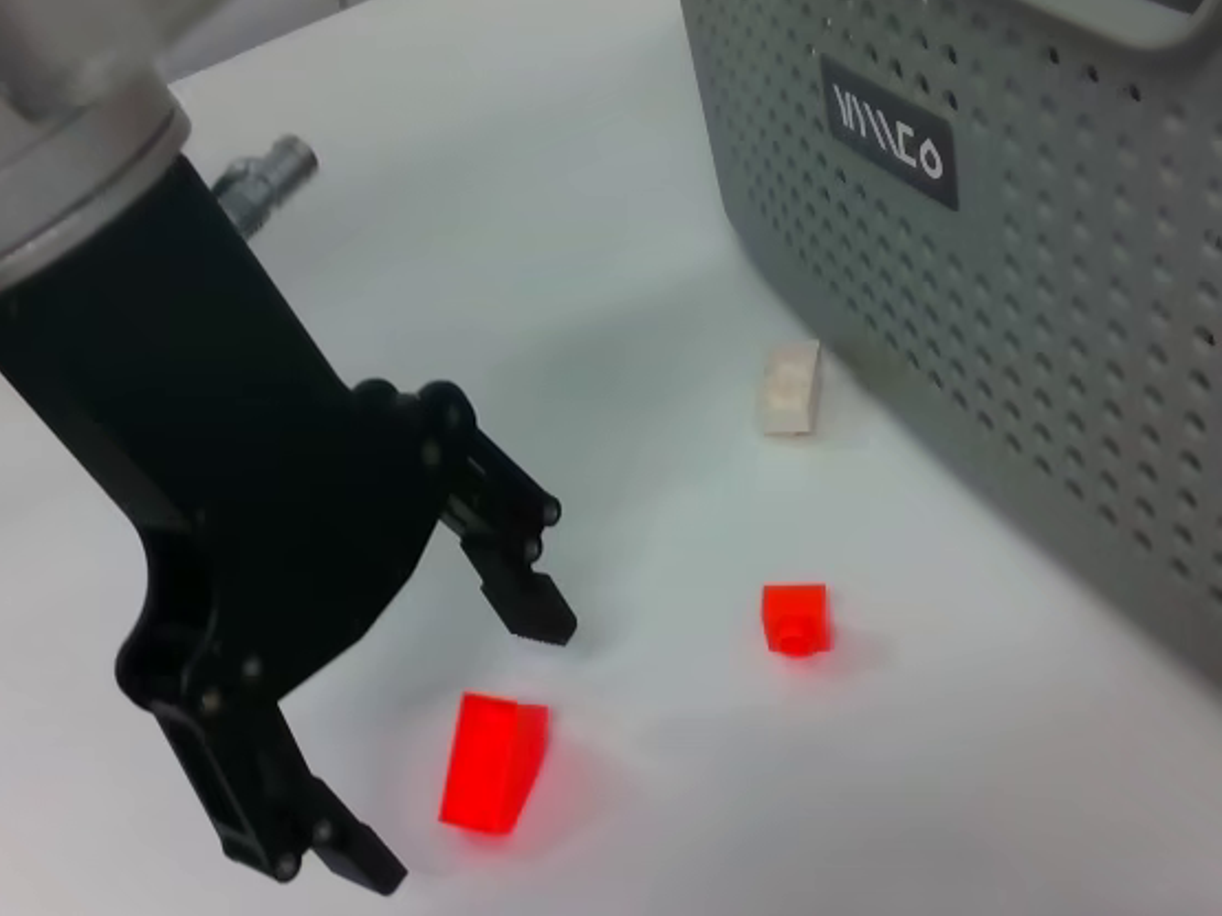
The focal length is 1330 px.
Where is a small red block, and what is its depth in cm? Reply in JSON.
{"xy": [793, 611], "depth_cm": 33.3}
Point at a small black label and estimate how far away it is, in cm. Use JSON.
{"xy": [881, 126], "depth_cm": 31.3}
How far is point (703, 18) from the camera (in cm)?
39.8
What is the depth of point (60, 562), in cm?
44.7
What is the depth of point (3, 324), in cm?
20.7
